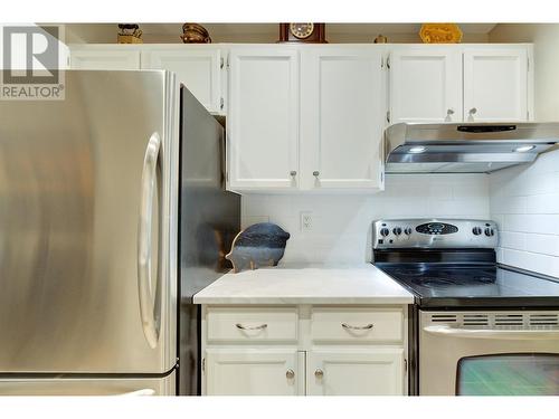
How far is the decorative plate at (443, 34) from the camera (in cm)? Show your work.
Endpoints: (418, 33), (462, 33)
Real size ≈ 23.0 cm
Size in the image = 462 - 418 = 44 px
Focal length ≈ 330 px
Depth = focal length · real size / size in the image = 330 · 23.0 / 44 = 172.5 cm
